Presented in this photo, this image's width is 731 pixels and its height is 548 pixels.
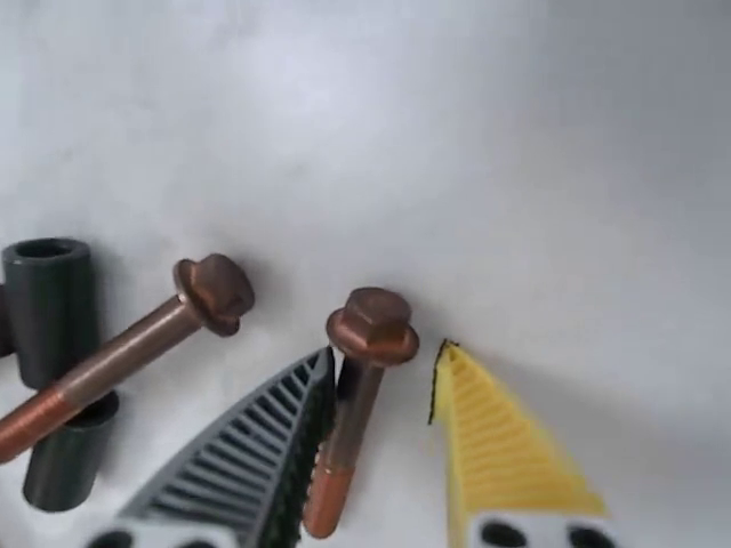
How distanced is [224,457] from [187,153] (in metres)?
0.077

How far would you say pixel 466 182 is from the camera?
120 millimetres

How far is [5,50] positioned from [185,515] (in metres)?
0.127

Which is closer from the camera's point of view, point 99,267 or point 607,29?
point 607,29

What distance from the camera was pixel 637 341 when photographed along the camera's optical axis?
0.405ft

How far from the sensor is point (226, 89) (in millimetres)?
125

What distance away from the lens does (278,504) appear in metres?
0.084

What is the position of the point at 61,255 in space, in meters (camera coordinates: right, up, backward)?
(-0.075, 0.005, -0.128)

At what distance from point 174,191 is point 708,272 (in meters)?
0.130

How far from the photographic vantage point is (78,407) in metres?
0.128

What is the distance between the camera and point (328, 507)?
140 millimetres

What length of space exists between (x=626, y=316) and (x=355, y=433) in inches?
2.77

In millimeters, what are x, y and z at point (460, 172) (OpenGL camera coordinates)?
(22, 24, -120)

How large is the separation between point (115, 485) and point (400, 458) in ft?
0.309

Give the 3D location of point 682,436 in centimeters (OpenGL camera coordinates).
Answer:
(7.9, -4.0, -12.9)

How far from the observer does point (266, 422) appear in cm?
10.1

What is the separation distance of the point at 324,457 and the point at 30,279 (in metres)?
0.084

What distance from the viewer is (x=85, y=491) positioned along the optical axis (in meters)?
0.151

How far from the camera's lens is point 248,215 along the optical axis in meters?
0.134
